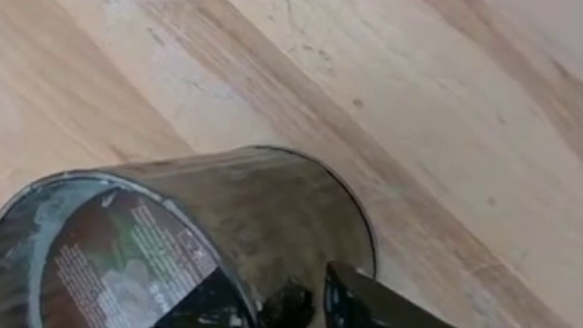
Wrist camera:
Euclidean the point at column 119, row 322–the silver scented-candle tin at column 148, row 278: 1.5 cm.
closer to camera (the point at column 82, row 118 vs the silver scented-candle tin at column 148, row 278): The silver scented-candle tin at column 148, row 278.
depth reading for the point at column 31, row 87: 21.1 cm.
distant one of the point at column 119, row 322, the point at column 182, row 142: The point at column 182, row 142.
